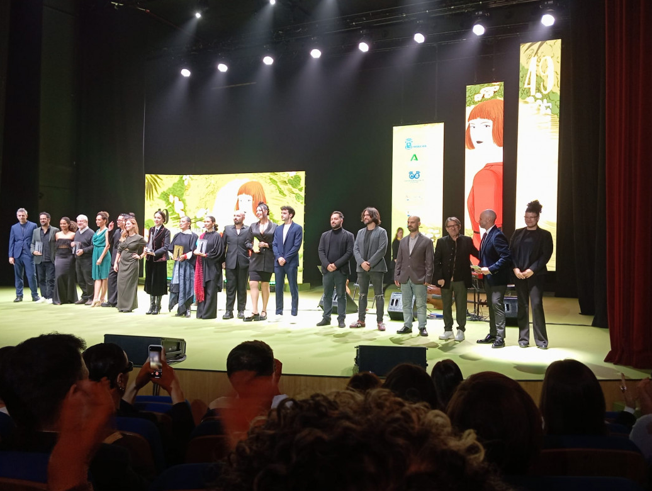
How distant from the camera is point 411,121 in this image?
39.5 feet

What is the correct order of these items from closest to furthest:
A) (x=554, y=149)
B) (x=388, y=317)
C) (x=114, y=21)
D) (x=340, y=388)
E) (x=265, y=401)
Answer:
(x=265, y=401) < (x=340, y=388) < (x=388, y=317) < (x=554, y=149) < (x=114, y=21)

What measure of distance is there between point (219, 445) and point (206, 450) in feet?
0.22

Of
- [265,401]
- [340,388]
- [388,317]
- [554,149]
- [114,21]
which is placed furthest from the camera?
[114,21]

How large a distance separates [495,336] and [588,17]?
379cm

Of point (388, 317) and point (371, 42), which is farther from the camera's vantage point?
point (371, 42)

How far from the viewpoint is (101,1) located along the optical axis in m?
12.5

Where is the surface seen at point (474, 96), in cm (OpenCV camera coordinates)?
(281, -283, 1132)

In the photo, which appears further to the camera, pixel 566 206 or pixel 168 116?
pixel 168 116

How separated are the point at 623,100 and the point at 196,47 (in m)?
9.55

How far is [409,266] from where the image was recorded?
725 cm

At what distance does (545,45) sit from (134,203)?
896 centimetres

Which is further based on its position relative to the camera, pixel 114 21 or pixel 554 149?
pixel 114 21

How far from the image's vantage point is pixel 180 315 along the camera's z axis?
28.8ft

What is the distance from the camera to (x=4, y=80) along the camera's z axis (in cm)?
1232

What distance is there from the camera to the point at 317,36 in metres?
11.7

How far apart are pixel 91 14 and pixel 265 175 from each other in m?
5.19

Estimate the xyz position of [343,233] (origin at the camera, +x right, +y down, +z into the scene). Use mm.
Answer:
(233, -159, 8056)

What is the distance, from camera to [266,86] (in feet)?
44.1

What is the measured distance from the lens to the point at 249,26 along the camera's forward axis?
42.7 feet

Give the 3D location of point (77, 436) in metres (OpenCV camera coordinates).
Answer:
(-0.53, 0.41, 1.26)

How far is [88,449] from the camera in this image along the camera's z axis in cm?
124

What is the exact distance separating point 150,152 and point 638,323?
12.0m
